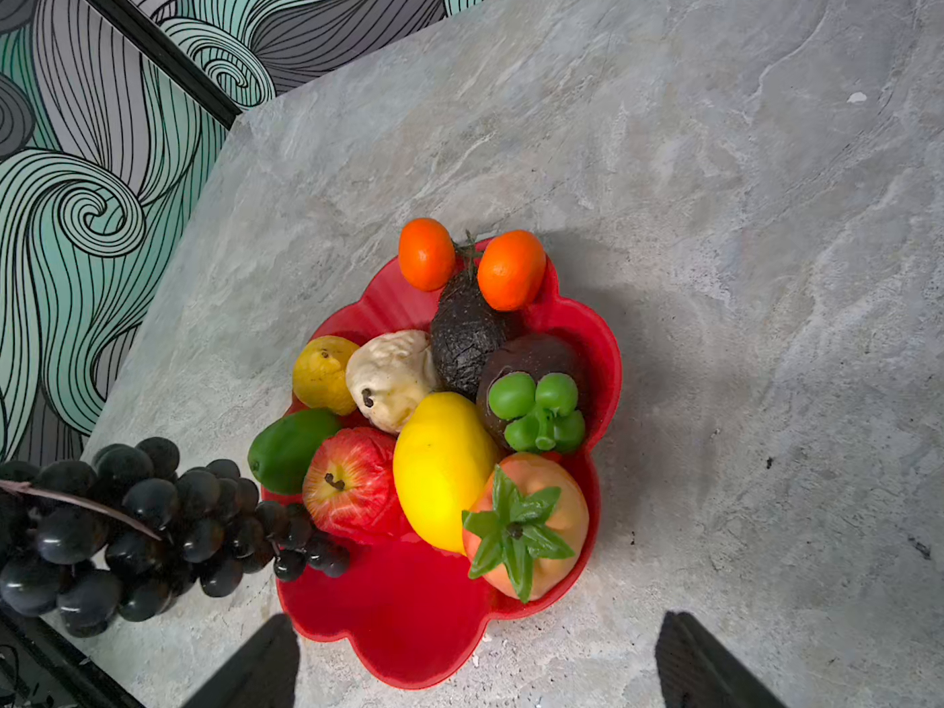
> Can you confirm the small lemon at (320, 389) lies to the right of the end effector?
Nope.
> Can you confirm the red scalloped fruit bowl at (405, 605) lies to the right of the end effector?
Nope.
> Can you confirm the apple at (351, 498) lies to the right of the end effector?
Nope.
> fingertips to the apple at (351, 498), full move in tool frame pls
Left: 7.0cm, down: 8.8cm, forward: 14.6cm.
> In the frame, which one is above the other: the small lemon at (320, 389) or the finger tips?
The small lemon at (320, 389).
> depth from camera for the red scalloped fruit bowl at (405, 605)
26.7cm.
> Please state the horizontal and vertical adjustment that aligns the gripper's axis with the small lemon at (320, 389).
Left: 10.7cm, down: 6.0cm.
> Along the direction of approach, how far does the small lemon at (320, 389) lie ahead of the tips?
22.0cm.
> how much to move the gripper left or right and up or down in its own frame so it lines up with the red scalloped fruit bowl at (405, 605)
Left: 3.9cm, down: 14.2cm.
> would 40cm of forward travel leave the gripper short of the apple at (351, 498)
Nope.
